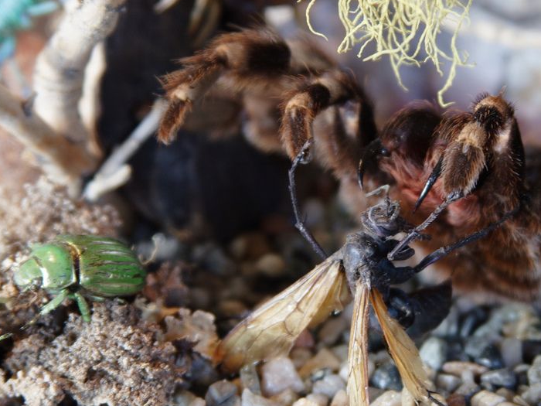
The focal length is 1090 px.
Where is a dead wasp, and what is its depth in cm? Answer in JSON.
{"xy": [333, 295], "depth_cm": 20.7}
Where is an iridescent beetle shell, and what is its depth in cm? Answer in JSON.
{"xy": [82, 269], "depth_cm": 19.9}
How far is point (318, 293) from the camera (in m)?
0.205
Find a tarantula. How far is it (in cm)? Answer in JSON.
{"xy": [487, 185], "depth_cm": 20.8}
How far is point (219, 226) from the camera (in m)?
0.274
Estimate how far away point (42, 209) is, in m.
0.226
